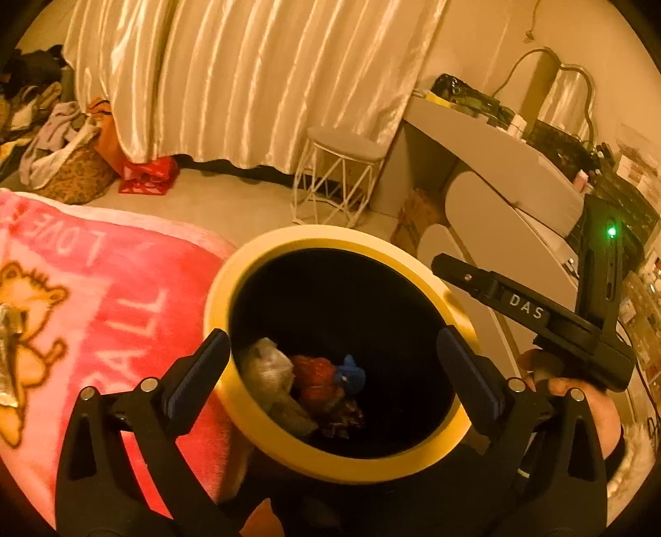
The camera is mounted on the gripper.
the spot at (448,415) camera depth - 7.0 inches.
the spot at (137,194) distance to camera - 40.1 inches.
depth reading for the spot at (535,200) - 16.9 inches.
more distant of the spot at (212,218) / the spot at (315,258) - The spot at (212,218).
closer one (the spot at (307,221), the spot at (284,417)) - The spot at (284,417).
